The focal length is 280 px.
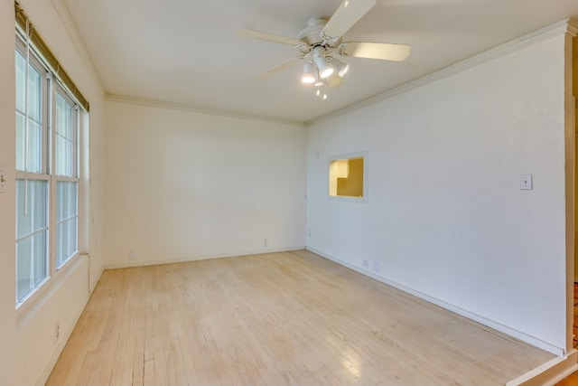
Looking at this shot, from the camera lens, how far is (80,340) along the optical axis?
2.21 m

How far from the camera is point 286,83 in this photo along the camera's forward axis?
335cm

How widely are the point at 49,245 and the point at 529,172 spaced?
3732 millimetres

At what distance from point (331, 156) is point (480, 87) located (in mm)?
2360

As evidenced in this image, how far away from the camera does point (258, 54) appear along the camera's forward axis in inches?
103

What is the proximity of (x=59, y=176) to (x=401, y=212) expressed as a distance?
3.47m

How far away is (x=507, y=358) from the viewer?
205 cm

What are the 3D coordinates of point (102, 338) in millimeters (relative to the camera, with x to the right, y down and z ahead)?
(-1510, 1178, 2250)

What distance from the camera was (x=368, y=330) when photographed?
2.43 metres

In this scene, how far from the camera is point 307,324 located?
8.27 ft

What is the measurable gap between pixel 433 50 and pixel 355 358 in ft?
8.82

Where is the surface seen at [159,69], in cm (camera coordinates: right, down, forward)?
(-140, -134, 300)

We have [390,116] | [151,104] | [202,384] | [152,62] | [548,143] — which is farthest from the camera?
[151,104]

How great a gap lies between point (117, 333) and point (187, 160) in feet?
8.94

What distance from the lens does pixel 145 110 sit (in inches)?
165

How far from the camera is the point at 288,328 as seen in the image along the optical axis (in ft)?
8.05

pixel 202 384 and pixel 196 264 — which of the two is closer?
pixel 202 384

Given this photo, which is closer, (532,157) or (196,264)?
(532,157)

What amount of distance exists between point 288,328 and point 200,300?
1.11m

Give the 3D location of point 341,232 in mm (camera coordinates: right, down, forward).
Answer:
(840, 632, 4418)

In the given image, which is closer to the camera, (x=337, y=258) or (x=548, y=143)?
(x=548, y=143)

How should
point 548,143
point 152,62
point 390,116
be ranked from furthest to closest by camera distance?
point 390,116
point 152,62
point 548,143

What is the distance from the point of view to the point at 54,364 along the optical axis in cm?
189
